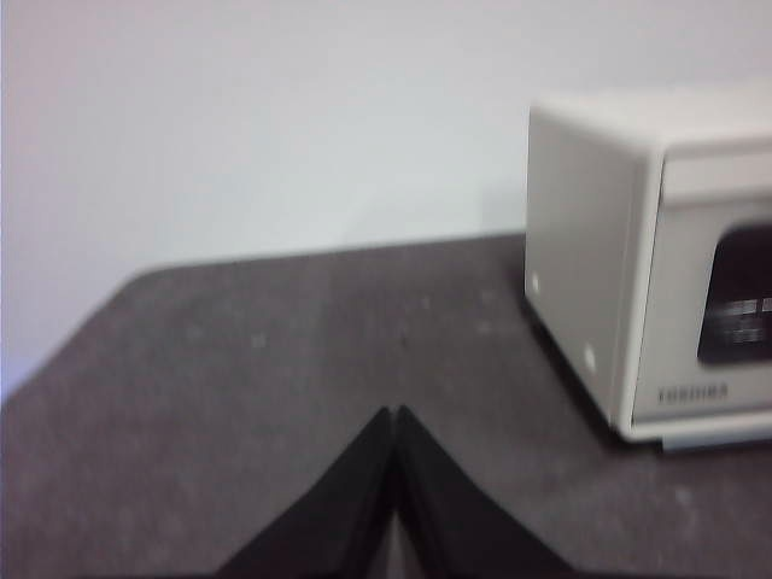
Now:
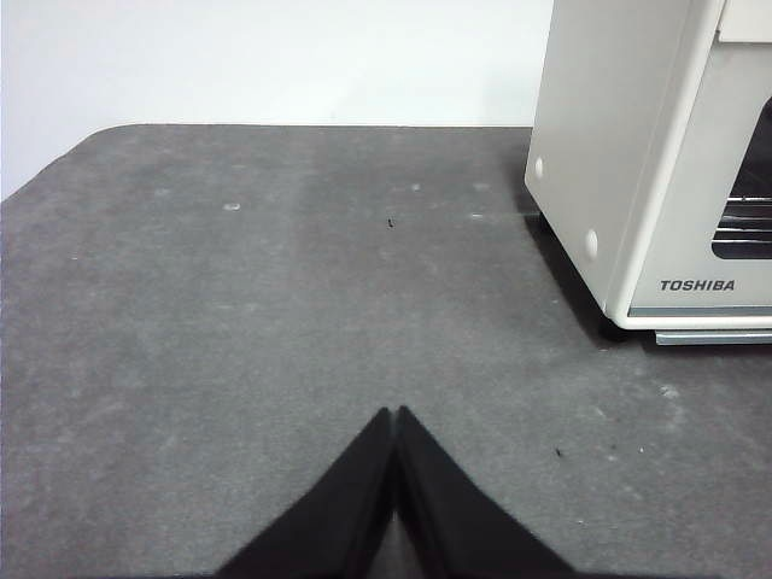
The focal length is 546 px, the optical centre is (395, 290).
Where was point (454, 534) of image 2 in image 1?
on the gripper
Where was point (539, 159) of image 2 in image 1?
[535, 276]
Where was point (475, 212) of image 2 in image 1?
[484, 324]
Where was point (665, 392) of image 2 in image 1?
[679, 498]
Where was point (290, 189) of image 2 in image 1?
[310, 317]
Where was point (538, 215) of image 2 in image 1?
[542, 325]
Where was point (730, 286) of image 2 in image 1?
[723, 390]
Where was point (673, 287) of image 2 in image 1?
[670, 396]
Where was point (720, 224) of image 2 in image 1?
[701, 340]
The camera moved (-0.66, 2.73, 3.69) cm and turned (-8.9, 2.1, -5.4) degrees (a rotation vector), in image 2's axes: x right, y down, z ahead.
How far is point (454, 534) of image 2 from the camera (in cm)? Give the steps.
In image 1: it moves with the camera, so can't triangulate
Depth ≈ 7.2 cm
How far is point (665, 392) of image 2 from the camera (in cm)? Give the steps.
In image 1: (679, 498)
Lens distortion: small
Corrected for the turn = (679, 498) rotated by (8.9, -2.1, 5.4) degrees = (626, 426)
Disparity in x = 626 - 665 = -39 px
Pixels from centre = 626 - 395 = 231 px
Depth = (focal length · move right - pixels from centre · move ahead) / disparity = (546 · (-0.66) - 231 · 3.69) / (-39) = (-360.36 - 852.39) / (-39) = -1212.75 / (-39) = 31.1 cm
